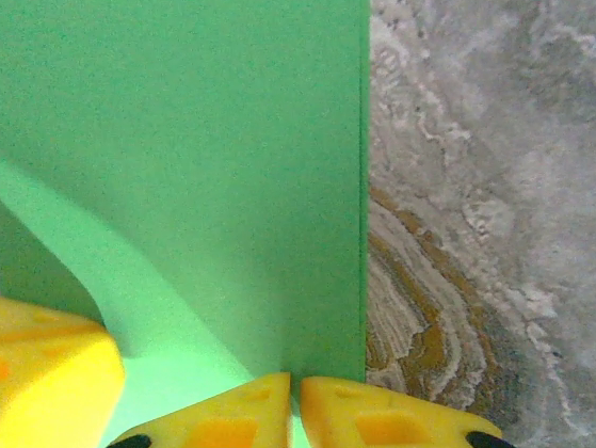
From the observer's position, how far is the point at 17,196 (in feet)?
0.335

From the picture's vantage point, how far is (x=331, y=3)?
58mm

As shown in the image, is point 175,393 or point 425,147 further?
point 175,393

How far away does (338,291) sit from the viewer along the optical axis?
0.252 ft

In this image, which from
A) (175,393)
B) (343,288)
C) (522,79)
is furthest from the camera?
(175,393)

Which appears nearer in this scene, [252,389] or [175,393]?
[252,389]

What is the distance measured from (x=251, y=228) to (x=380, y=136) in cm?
3.1

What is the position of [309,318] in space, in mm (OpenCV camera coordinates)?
(2, 19, 82)

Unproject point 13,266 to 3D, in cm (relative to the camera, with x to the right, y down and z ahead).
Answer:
(-7.7, 1.1, 11.3)

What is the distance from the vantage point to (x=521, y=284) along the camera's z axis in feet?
0.204

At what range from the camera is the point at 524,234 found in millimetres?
59

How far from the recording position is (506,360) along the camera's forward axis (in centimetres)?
6.8

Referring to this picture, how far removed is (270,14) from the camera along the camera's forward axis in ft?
0.204

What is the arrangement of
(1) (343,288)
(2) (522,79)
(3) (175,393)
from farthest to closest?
1. (3) (175,393)
2. (1) (343,288)
3. (2) (522,79)

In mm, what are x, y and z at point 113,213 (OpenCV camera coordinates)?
(-41, -2, 92)

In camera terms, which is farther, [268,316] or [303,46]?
[268,316]

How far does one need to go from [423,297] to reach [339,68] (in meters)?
0.039

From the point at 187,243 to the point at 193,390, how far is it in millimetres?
40

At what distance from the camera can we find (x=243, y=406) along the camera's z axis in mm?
72

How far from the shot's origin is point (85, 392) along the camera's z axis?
0.088 metres

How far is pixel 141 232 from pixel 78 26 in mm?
41

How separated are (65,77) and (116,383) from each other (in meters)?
0.070
